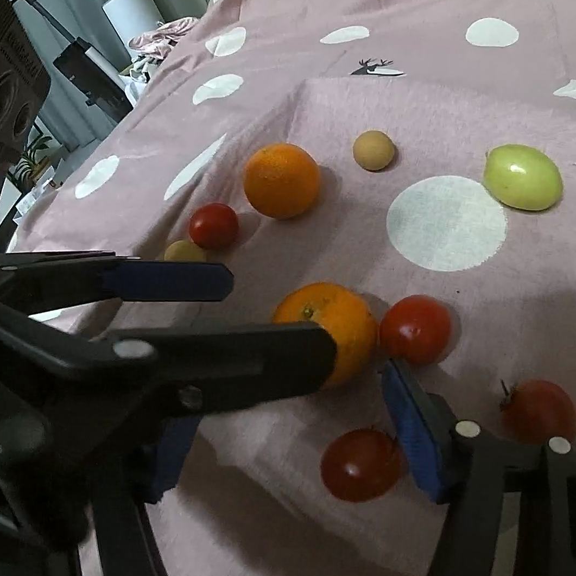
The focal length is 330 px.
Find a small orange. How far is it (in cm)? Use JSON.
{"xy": [281, 177], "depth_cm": 17.7}
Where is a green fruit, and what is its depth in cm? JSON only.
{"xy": [522, 177], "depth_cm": 13.7}
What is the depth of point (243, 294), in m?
0.182
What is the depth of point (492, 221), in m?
0.159
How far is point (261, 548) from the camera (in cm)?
8.9
